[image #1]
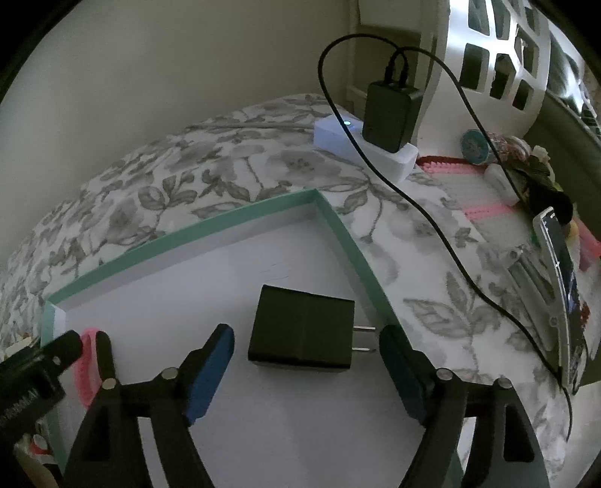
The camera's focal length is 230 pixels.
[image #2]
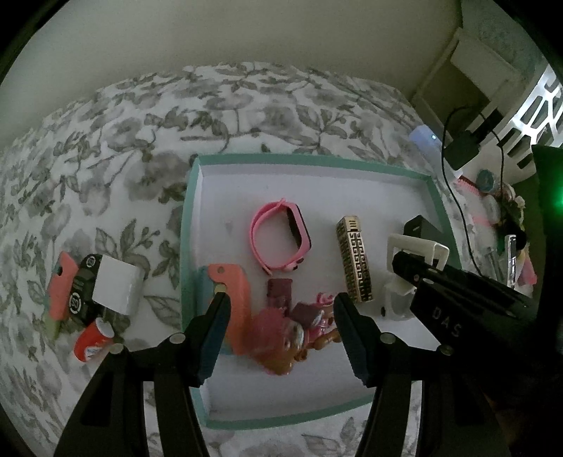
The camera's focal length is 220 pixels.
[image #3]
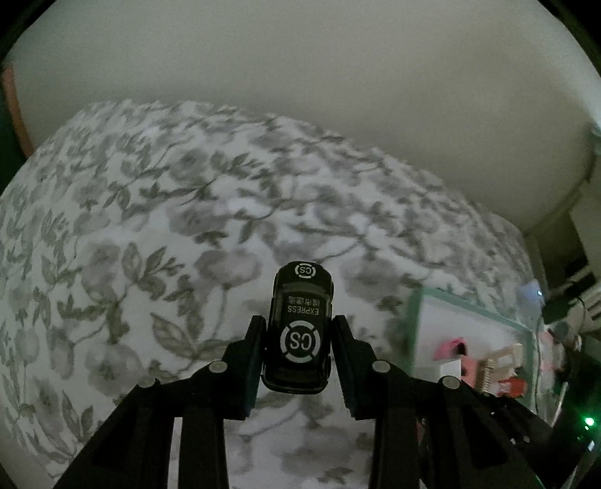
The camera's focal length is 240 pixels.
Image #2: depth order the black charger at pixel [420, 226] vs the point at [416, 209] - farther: The point at [416, 209]
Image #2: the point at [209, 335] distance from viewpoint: 8.0 cm
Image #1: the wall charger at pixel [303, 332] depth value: 11.1 cm
